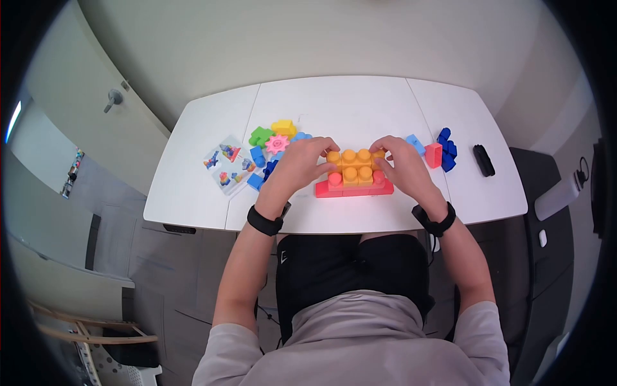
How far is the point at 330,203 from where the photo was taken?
482 mm

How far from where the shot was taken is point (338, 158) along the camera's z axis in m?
0.404

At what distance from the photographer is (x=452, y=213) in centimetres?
27.6

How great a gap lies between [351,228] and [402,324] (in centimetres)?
27.2

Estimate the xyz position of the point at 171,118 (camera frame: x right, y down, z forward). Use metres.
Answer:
(-0.661, -0.345, 0.766)

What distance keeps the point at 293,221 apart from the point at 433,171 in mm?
407

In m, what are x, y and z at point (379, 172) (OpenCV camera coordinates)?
(0.161, -0.036, 0.407)

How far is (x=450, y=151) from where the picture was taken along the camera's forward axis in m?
0.455

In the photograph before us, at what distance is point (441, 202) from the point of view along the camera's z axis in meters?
0.290

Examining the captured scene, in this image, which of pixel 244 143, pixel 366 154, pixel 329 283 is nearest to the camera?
pixel 366 154

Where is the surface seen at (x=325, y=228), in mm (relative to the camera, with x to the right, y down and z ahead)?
(49, 100, 488)

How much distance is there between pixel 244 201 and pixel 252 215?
0.583ft

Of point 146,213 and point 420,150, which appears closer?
point 420,150

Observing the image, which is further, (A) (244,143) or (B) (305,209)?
(A) (244,143)

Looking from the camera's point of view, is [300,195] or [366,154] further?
[300,195]

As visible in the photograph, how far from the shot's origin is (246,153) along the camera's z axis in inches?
22.87

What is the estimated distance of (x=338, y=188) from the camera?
1.441 ft

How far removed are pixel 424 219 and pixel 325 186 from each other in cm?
24.1

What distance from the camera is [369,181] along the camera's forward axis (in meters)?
0.409

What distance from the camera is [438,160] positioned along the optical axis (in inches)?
18.04

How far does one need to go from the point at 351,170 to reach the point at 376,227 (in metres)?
0.181

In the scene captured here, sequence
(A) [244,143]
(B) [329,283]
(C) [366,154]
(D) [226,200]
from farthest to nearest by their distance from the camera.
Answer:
(A) [244,143]
(D) [226,200]
(B) [329,283]
(C) [366,154]

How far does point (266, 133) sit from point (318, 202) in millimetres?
255
